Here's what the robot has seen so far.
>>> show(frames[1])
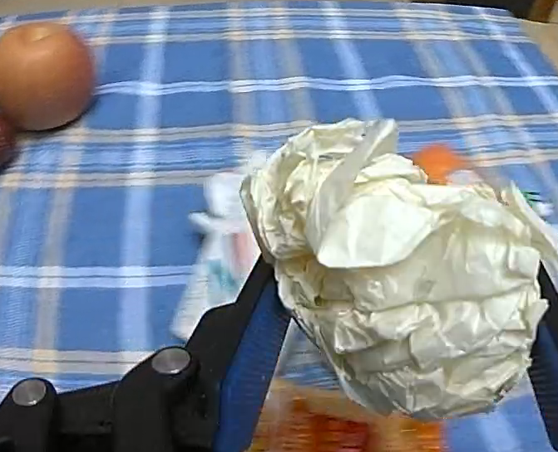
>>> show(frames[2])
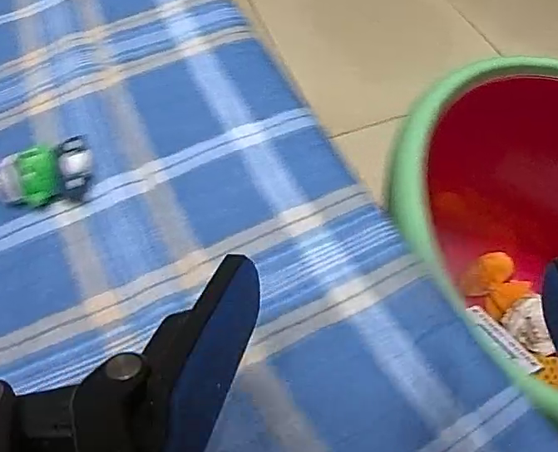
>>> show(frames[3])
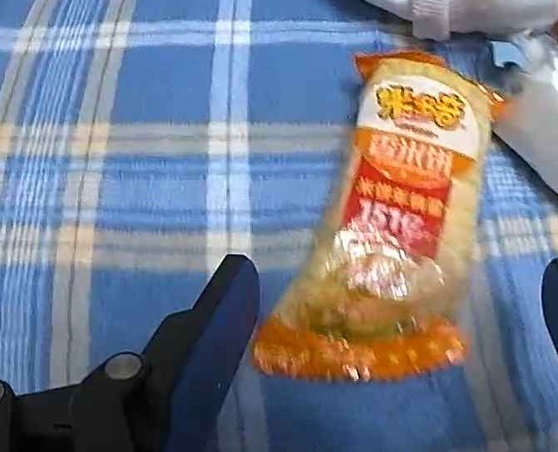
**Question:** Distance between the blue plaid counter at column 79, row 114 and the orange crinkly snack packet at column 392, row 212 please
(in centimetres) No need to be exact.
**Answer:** 11 cm.

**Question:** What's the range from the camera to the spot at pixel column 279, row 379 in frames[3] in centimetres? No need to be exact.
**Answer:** 13 cm.

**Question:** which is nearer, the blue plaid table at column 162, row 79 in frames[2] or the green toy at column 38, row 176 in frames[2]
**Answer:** The green toy.

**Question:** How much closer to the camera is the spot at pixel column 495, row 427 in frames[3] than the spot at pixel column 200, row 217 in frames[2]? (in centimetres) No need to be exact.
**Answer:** 8 cm.

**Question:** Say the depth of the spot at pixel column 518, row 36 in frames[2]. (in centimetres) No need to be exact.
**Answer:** 113 cm.

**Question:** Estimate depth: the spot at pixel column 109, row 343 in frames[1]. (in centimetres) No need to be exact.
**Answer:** 23 cm.

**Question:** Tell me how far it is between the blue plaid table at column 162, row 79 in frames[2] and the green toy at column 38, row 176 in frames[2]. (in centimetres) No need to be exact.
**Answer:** 8 cm.

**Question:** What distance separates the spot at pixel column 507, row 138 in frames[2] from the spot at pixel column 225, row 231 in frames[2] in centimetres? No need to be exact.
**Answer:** 23 cm.

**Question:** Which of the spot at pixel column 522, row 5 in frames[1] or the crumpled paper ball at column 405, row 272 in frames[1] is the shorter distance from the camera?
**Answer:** The crumpled paper ball at column 405, row 272 in frames[1].

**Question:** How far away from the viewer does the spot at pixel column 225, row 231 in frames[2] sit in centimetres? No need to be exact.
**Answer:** 20 cm.

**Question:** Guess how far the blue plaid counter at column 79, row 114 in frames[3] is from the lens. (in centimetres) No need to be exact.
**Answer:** 17 cm.

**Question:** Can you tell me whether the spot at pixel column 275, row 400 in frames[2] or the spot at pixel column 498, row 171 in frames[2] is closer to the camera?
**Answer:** The spot at pixel column 275, row 400 in frames[2].

